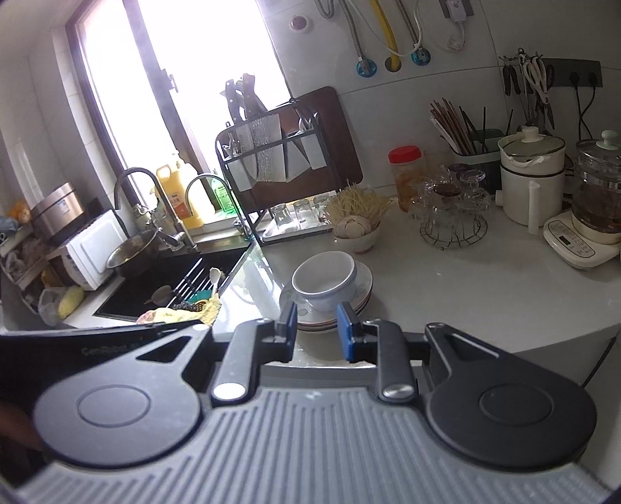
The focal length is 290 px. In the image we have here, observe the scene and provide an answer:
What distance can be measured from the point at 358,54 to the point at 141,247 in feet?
3.811

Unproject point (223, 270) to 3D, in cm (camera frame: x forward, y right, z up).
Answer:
(97.7, -32.0, -11.7)

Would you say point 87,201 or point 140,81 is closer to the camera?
point 140,81

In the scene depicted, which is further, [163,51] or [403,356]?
[163,51]

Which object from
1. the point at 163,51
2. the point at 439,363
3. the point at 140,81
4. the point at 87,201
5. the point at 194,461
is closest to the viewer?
the point at 194,461

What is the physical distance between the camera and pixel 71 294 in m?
0.978

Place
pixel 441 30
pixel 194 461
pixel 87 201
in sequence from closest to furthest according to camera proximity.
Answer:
pixel 194 461, pixel 441 30, pixel 87 201

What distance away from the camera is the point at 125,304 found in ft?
3.395

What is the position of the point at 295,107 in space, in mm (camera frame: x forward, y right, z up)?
(699, -48, 343)

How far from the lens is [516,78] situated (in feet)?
1.737

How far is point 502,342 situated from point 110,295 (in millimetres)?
1316

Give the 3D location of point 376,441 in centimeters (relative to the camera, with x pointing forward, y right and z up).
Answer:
(4.1, 1.1, -3.7)

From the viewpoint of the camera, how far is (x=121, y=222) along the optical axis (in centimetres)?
119.6

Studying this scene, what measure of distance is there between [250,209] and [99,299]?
82.7cm

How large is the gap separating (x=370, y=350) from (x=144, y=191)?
1562 millimetres

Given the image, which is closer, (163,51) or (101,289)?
(163,51)

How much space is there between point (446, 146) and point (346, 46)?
39.9 centimetres

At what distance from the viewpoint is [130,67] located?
3.157 ft

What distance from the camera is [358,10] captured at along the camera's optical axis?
0.573 metres

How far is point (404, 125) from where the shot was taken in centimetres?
74.6

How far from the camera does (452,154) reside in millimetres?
683

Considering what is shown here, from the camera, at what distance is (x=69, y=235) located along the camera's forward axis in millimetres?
1039

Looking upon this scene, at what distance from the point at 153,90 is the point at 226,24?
1.449ft
